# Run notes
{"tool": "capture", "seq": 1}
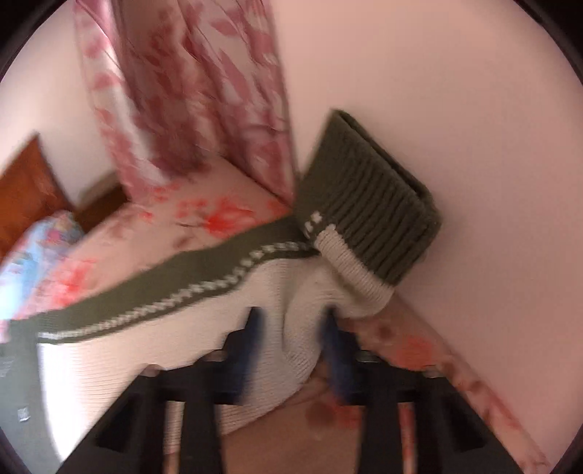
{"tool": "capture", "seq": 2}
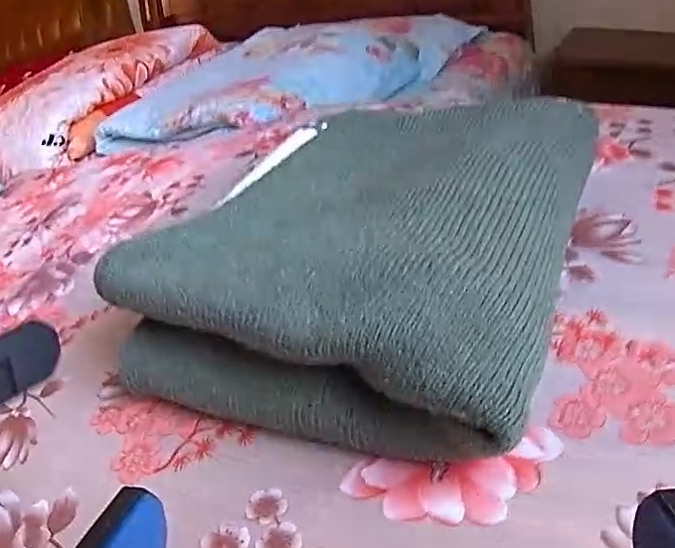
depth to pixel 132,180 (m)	0.60
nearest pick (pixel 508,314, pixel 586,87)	pixel 508,314
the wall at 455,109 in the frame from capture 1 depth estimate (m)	0.05
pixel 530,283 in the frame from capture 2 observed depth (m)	0.23
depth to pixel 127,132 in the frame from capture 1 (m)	0.18
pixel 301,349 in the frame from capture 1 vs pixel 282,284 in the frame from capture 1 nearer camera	pixel 301,349 in the frame from capture 1
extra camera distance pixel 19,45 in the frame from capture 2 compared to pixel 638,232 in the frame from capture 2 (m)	2.33
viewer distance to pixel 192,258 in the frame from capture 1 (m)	0.17
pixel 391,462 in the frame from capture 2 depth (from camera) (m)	0.25
